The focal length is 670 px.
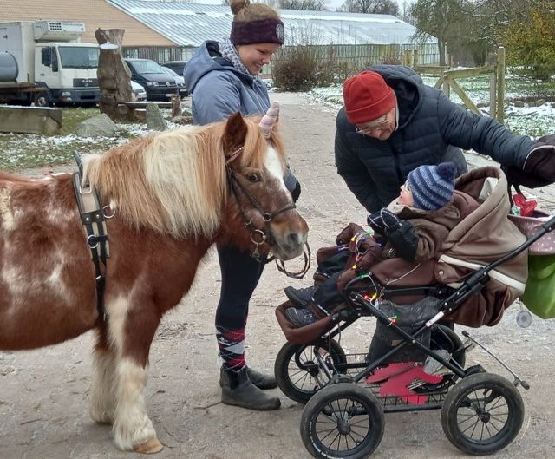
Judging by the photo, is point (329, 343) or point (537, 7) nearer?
point (329, 343)

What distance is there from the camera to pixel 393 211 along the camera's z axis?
3045 millimetres

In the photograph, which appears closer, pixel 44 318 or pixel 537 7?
pixel 44 318

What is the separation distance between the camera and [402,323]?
3096mm

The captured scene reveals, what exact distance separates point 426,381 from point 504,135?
127 centimetres

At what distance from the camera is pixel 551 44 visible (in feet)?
50.2

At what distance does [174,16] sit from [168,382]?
5167cm

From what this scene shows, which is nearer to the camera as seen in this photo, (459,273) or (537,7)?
(459,273)

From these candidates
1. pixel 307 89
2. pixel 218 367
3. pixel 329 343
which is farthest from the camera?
pixel 307 89

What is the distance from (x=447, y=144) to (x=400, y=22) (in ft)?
211

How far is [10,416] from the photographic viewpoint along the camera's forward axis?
3.64 m

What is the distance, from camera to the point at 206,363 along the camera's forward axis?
427 cm

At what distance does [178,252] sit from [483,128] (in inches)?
63.2

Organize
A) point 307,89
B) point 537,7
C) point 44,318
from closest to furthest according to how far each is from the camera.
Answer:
1. point 44,318
2. point 537,7
3. point 307,89

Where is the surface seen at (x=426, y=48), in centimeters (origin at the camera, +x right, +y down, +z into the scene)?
(1078, -1313, 4891)

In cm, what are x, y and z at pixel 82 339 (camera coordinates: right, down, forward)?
(-134, 76, 464)

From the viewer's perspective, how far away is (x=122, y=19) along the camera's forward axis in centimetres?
4738

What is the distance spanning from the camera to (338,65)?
2986 centimetres

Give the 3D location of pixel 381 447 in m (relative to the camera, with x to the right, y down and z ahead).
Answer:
(0.51, 1.06, 3.29)

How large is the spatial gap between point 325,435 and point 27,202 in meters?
1.78

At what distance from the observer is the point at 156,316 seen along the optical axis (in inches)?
124

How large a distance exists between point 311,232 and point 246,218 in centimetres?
400

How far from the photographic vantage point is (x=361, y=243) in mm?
3209
